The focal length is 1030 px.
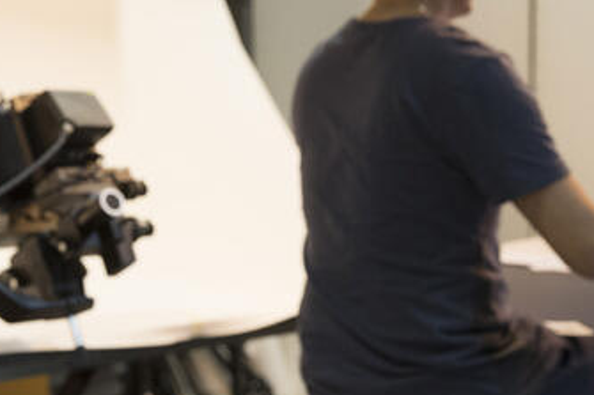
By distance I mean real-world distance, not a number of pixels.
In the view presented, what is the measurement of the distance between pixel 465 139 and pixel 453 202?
11 centimetres

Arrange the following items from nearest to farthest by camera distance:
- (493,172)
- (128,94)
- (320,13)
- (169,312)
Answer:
(493,172) < (169,312) < (128,94) < (320,13)

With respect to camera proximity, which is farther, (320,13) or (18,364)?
(320,13)

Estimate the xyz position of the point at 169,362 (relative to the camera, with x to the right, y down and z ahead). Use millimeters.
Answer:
(-429, 554, 3413)

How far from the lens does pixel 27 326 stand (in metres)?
1.73

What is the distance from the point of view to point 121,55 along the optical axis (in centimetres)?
257

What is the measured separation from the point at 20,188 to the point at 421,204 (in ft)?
2.02

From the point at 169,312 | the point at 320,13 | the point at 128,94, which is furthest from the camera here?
the point at 320,13

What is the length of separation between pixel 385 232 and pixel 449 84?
24 centimetres

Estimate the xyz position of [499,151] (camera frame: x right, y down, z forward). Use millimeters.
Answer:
(277, -63, 1435)

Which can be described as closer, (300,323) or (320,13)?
(300,323)

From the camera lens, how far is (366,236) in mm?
1531

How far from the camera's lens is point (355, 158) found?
153cm

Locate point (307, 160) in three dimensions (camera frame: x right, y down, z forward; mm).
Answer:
(16, -59, 1636)

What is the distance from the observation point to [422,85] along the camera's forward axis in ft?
4.76

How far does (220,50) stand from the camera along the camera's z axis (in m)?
2.68

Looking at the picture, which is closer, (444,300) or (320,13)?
(444,300)

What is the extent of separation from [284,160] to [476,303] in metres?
1.05

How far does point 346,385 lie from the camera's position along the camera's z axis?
1.55 metres

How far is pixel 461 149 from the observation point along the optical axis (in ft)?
4.76

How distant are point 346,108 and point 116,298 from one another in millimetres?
656

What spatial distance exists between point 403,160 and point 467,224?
0.14 m

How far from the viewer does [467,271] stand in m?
1.54
